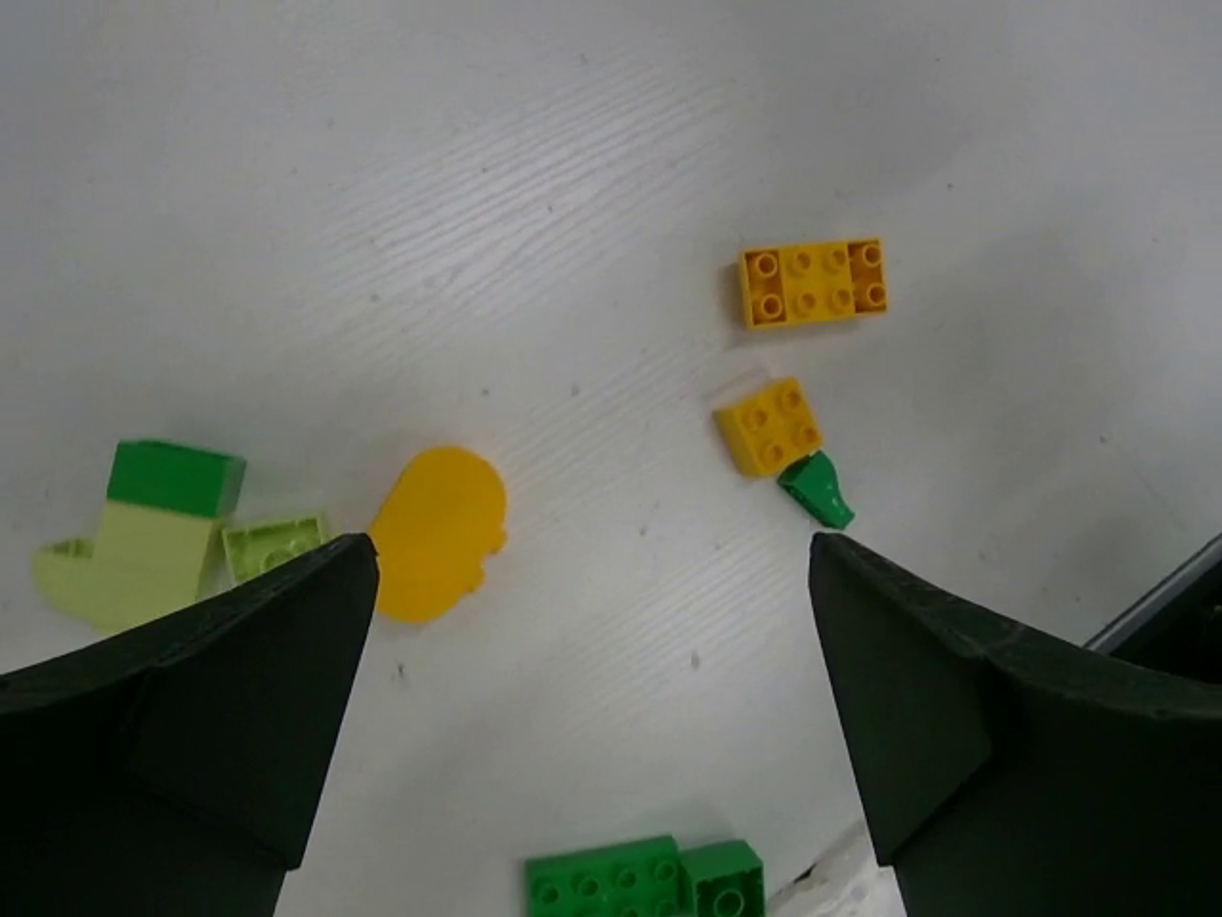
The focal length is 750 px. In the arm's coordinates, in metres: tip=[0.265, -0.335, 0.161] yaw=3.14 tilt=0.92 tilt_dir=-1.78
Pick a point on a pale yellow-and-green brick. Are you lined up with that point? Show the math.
Pale yellow-and-green brick: at (144, 535)
Going straight down, the gripper lands at: (506, 511)
Offset right in the image ~ -0.117 m
Offset up in the image ~ -0.003 m
Image right, in the arm's axes = (cos(yaw), sin(yaw)) = (cos(3.14), sin(3.14)) = (-1.000, 0.002)
Image up, in the arm's axes = (-sin(yaw), cos(yaw)) = (-0.002, -1.000)
Move = offset right * image right + offset up * image up = -0.117 * (-1.000, 0.002) + (-0.003) * (-0.002, -1.000) = (0.117, 0.003) m
Target = tip + move = (0.265, -0.335) + (0.117, 0.003) = (0.382, -0.332) m
Length of the move = sqrt(0.117**2 + 0.003**2) = 0.117 m
Lined up (within 0.02 m)? 0.117 >= 0.02, so no
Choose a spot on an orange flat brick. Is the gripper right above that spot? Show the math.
Orange flat brick: at (814, 283)
Going straight down, the gripper lands at: (506, 511)
Offset right in the image ~ 0.122 m
Offset up in the image ~ 0.090 m
Image right, in the arm's axes = (cos(yaw), sin(yaw)) = (cos(3.14), sin(3.14)) = (-1.000, 0.002)
Image up, in the arm's axes = (-sin(yaw), cos(yaw)) = (-0.002, -1.000)
Move = offset right * image right + offset up * image up = 0.122 * (-1.000, 0.002) + 0.090 * (-0.002, -1.000) = (-0.122, -0.090) m
Target = tip + move = (0.265, -0.335) + (-0.122, -0.090) = (0.143, -0.425) m
Length of the move = sqrt((-0.122)**2 + (-0.090)**2) = 0.152 m
Lined up (within 0.02 m)? 0.152 >= 0.02, so no
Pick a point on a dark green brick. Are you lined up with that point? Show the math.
Dark green brick: at (640, 883)
Going straight down, the gripper lands at: (506, 511)
Offset right in the image ~ 0.052 m
Offset up in the image ~ -0.153 m
Image right, in the arm's axes = (cos(yaw), sin(yaw)) = (cos(3.14), sin(3.14)) = (-1.000, 0.002)
Image up, in the arm's axes = (-sin(yaw), cos(yaw)) = (-0.002, -1.000)
Move = offset right * image right + offset up * image up = 0.052 * (-1.000, 0.002) + (-0.153) * (-0.002, -1.000) = (-0.052, 0.153) m
Target = tip + move = (0.265, -0.335) + (-0.052, 0.153) = (0.213, -0.182) m
Length of the move = sqrt((-0.052)**2 + 0.153**2) = 0.162 m
Lined up (within 0.02 m)? 0.162 >= 0.02, so no
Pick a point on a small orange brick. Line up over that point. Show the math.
Small orange brick: at (770, 425)
Going straight down, the gripper lands at: (506, 511)
Offset right in the image ~ 0.103 m
Offset up in the image ~ 0.033 m
Image right, in the arm's axes = (cos(yaw), sin(yaw)) = (cos(3.14), sin(3.14)) = (-1.000, 0.002)
Image up, in the arm's axes = (-sin(yaw), cos(yaw)) = (-0.002, -1.000)
Move = offset right * image right + offset up * image up = 0.103 * (-1.000, 0.002) + 0.033 * (-0.002, -1.000) = (-0.103, -0.033) m
Target = tip + move = (0.265, -0.335) + (-0.103, -0.033) = (0.162, -0.368) m
Length of the move = sqrt((-0.103)**2 + (-0.033)**2) = 0.108 m
Lined up before moving (within 0.02 m)? 0.108 >= 0.02, so no
